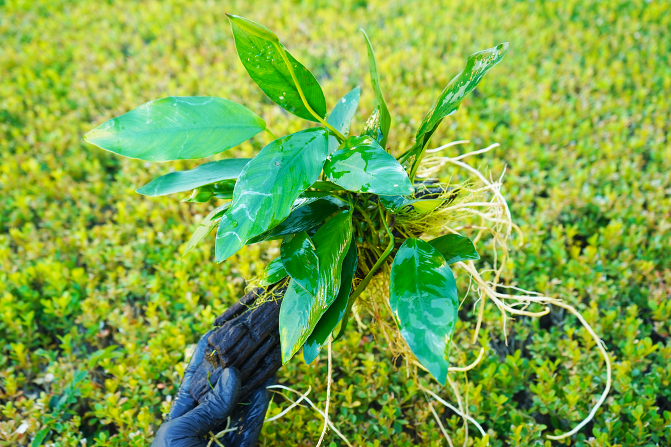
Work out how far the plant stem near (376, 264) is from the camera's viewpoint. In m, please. I'd estimate 0.373 meters.
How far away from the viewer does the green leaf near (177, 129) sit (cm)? That's 36.9 centimeters.
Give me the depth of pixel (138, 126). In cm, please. 36.2 centimeters.
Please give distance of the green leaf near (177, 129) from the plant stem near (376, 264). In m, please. My estimate is 0.172 meters.
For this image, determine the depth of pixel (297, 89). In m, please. About 0.376 meters.
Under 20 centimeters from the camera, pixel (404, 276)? no
